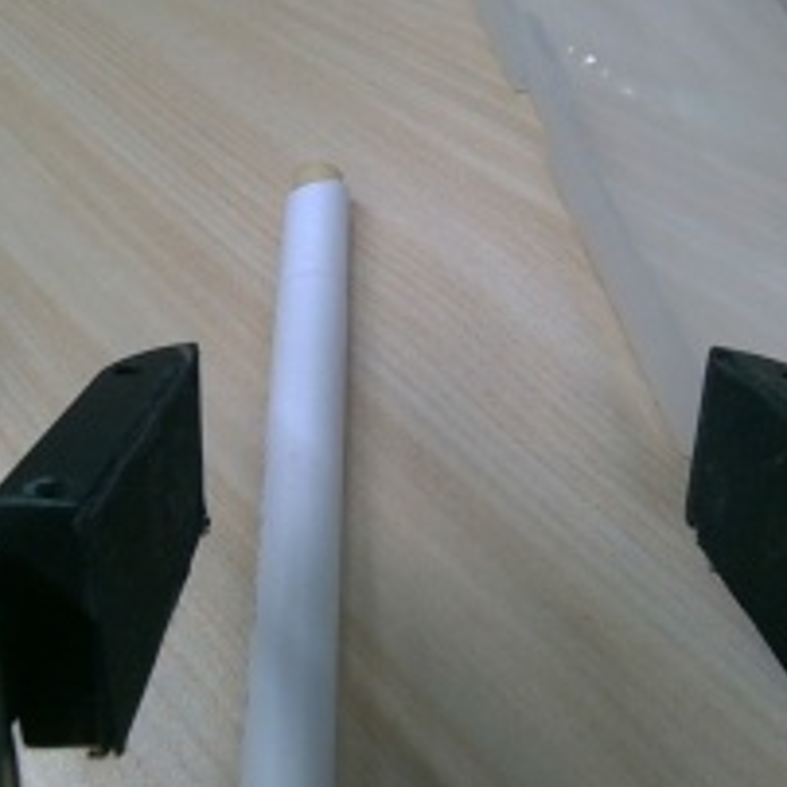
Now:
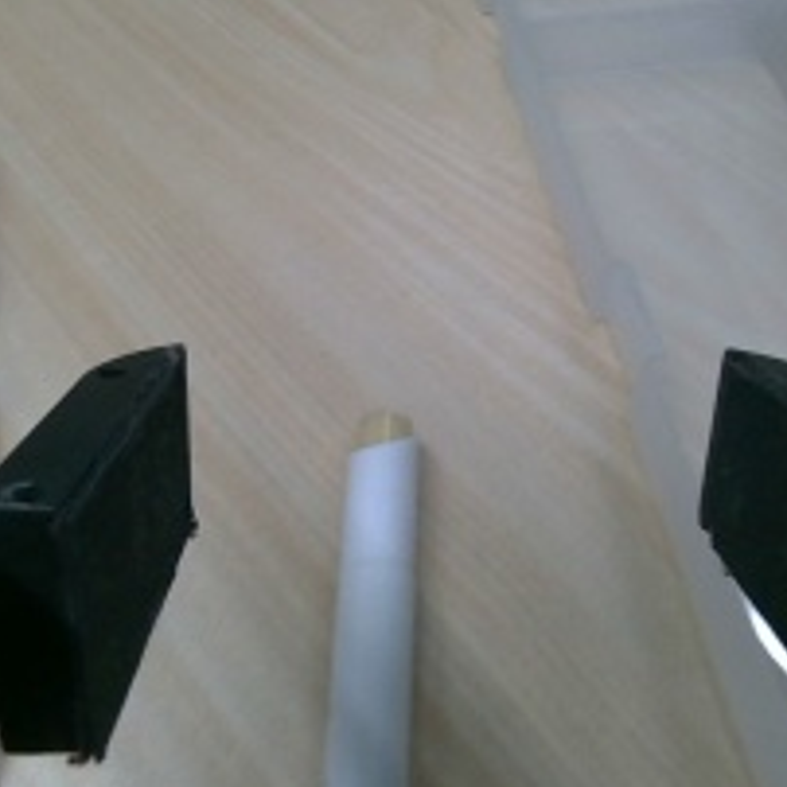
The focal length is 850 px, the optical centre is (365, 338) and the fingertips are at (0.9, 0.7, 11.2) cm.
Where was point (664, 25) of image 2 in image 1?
out of view
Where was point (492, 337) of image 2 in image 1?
[420, 111]
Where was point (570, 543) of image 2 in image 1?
[497, 264]
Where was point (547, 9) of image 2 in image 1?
out of view
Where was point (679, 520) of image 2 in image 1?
[599, 238]
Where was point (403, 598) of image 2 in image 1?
[336, 302]
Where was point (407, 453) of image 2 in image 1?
[338, 191]
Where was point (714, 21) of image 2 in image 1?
out of view
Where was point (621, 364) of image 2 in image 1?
[542, 123]
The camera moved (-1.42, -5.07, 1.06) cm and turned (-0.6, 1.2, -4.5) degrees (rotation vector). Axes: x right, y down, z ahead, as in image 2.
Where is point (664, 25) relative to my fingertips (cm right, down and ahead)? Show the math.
In image 1: out of view, so can't triangulate
Depth by eye ≈ 21.2 cm
Right of the camera = (x − centre x) × depth ÷ focal length = (664 − 365) × 21.2 ÷ 850 = 7.5 cm
Down from the camera = (y − centre y) × depth ÷ focal length = (25 − 338) × 21.2 ÷ 850 = -7.8 cm
From the fingertips = (right, down, depth) − fingertips = (7.5, -7.8, 21.2) − (0.9, 0.7, 11.2) = (6.6, -8.5, 10.0) cm
Is that point where the fingertips would close? no
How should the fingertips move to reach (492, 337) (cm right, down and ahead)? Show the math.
In image 1: (420, 111)
Lens distortion: small
Without the rotation = (420, 111) rotated by (0.6, -1.2, 4.5) degrees = (420, 106)
Parallax in y = 106 − 337 = -231 px
Pixels from centre = 106 − 338 = -232 px
Depth = (focal length × move down − pixels from centre × move ahead) ÷ parallax = (850 × (-5.07) − (-232) × 1.06) ÷ (-231) = (-4309.5 − (-245.92)) ÷ (-231) = -4063.58 ÷ (-231) = 17.6 cm
Right of the camera = (x − centre x) × depth ÷ focal length = (492 − 365) × 17.6 ÷ 850 = 2.6 cm
Down from the camera = (y − centre y) × depth ÷ focal length = (337 − 338) × 17.6 ÷ 850 = 0.0 cm
From the fingertips = (right, down, depth) − fingertips = (2.6, 0.0, 17.6) − (0.9, 0.7, 11.2) = (1.7, -0.7, 6.4) cm
Is that point where the fingertips would close? no
